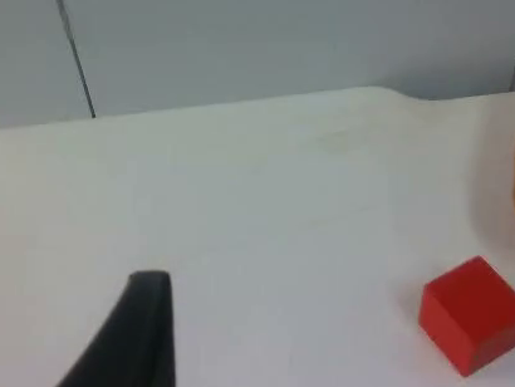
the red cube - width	62 millimeters.
